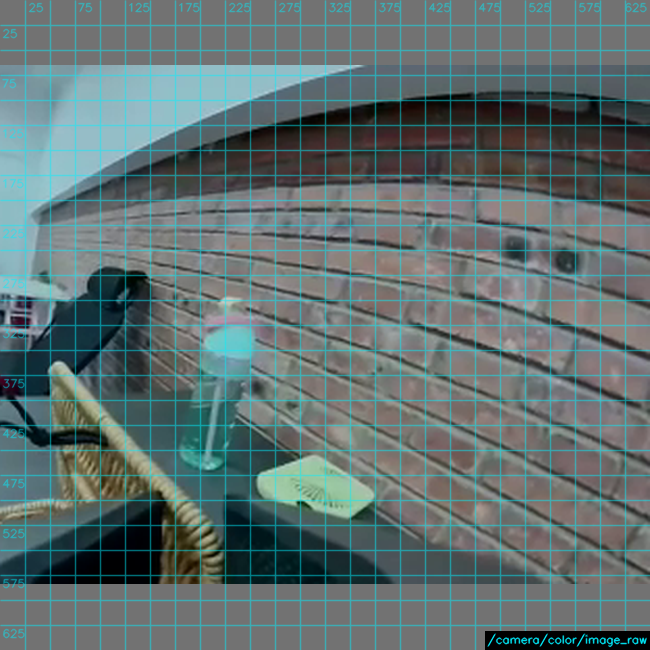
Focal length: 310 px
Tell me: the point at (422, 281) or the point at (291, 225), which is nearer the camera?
point at (422, 281)
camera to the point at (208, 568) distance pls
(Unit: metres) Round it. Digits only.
0.09
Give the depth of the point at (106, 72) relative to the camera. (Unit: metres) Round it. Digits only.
1.28
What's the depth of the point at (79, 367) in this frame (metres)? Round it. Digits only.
0.69
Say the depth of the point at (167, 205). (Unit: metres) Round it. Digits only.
0.96
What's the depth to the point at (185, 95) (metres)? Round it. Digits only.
0.72
